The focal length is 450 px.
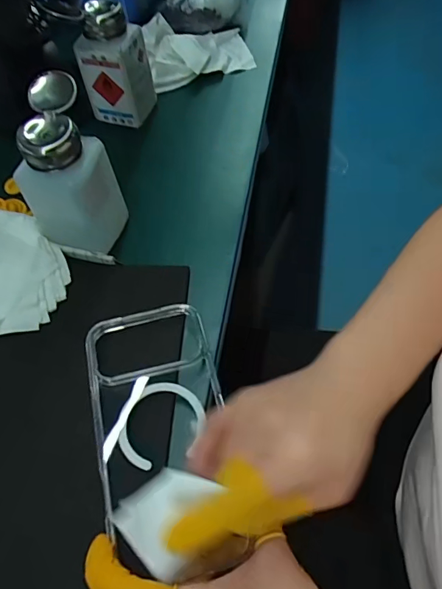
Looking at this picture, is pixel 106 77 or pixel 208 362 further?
pixel 106 77

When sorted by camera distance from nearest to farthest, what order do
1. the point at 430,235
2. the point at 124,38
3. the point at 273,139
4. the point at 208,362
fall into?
the point at 208,362 → the point at 430,235 → the point at 124,38 → the point at 273,139

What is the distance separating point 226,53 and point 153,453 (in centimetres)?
43.6

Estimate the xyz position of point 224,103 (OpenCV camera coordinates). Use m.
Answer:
(0.004, -0.202, 0.476)

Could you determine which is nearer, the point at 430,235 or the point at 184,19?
the point at 430,235

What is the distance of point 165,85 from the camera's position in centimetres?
48.6

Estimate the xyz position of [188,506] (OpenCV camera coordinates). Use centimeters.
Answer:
(-1.7, 11.1, 23.6)

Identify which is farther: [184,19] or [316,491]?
[184,19]

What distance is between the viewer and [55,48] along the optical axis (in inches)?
17.96

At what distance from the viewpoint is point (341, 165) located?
4.644ft

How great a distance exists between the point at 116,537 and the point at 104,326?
140 mm

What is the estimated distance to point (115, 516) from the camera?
0.795ft

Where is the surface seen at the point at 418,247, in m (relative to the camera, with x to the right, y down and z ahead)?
(0.151, -0.036, 0.342)

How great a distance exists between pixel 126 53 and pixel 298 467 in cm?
36.0

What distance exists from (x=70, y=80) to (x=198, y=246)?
0.556ft

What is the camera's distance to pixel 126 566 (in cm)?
23.2

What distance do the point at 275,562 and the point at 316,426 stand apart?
0.079m

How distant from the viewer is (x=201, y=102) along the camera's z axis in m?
0.475

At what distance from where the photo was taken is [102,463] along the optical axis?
267 mm

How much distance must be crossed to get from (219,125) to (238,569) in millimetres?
394

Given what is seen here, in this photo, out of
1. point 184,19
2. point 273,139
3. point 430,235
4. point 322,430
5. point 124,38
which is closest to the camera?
point 322,430

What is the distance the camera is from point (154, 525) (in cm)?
23.8

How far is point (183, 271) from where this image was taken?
357 mm
